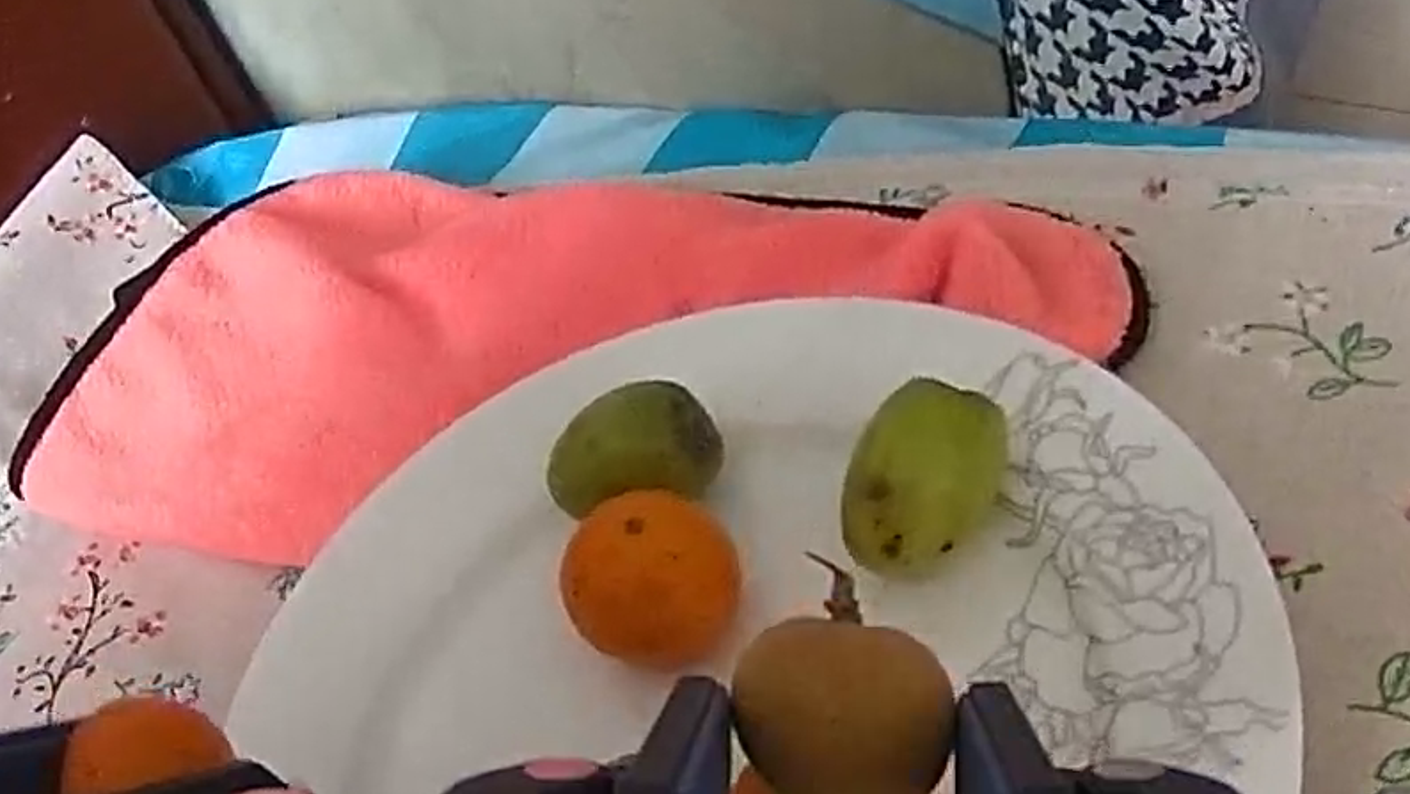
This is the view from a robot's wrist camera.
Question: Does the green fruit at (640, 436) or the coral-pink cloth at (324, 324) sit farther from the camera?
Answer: The coral-pink cloth

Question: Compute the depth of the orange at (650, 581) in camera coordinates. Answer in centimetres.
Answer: 23.4 centimetres

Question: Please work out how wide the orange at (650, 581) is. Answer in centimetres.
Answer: 3.4 centimetres

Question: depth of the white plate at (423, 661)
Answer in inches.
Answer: 10.3 inches

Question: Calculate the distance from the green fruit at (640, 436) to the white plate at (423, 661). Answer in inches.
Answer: 2.6 inches

